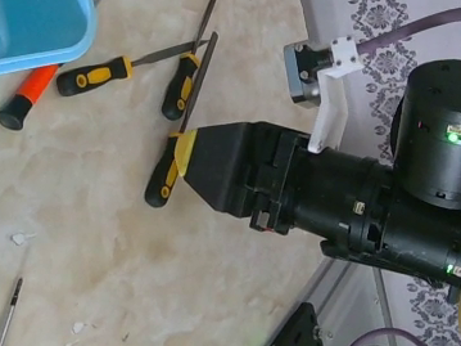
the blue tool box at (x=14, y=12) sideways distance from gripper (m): left 0.116
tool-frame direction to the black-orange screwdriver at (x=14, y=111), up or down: down
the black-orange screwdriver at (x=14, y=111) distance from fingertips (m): 0.224
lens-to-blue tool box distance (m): 0.289
